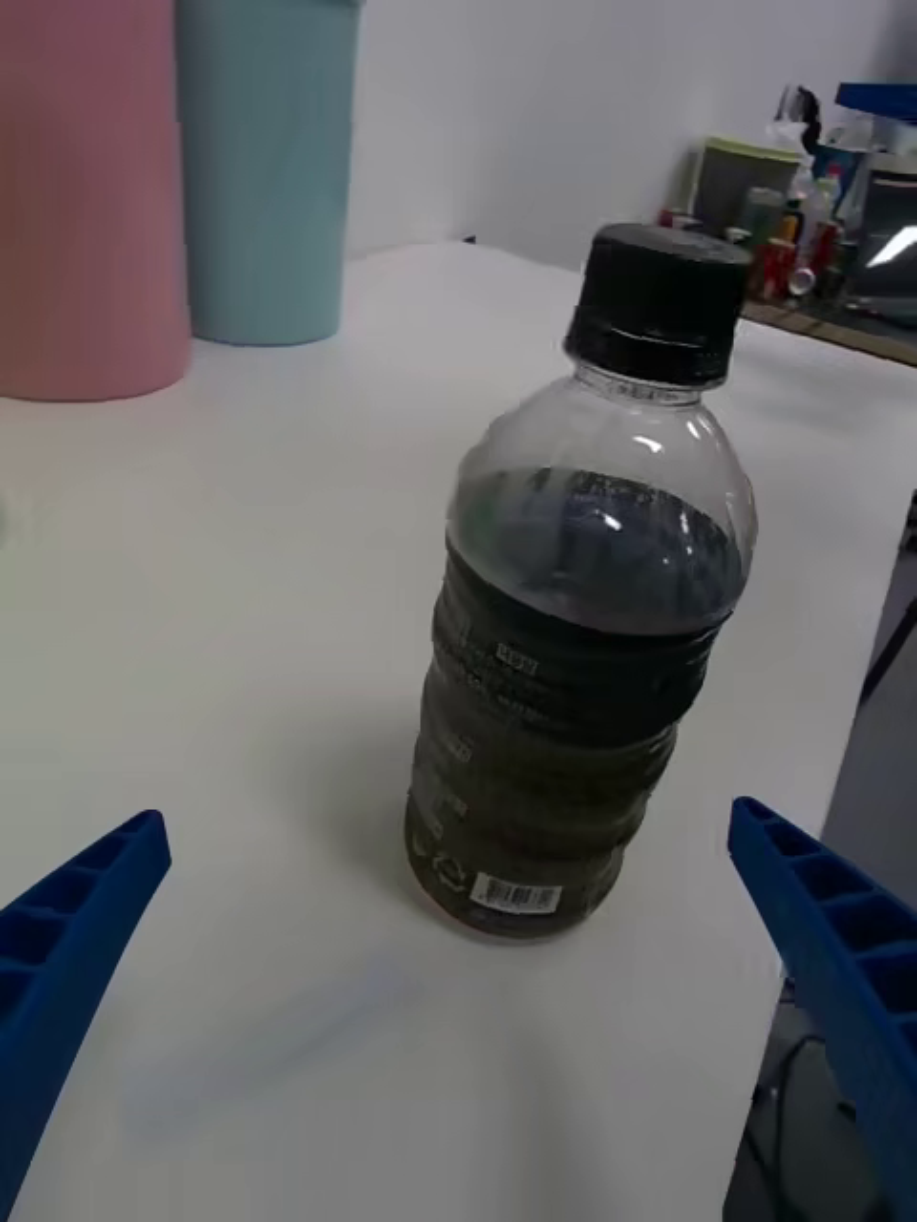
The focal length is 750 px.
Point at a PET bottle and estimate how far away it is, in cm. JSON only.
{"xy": [574, 631], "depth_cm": 15.1}
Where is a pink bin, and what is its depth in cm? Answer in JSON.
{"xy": [86, 191], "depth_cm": 40.0}
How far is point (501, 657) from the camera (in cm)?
16.2
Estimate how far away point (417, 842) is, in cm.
22.0
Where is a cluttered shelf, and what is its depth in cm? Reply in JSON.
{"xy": [803, 212], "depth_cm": 161.1}
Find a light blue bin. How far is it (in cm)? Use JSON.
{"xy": [264, 172], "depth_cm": 50.1}
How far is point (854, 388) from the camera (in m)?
0.705
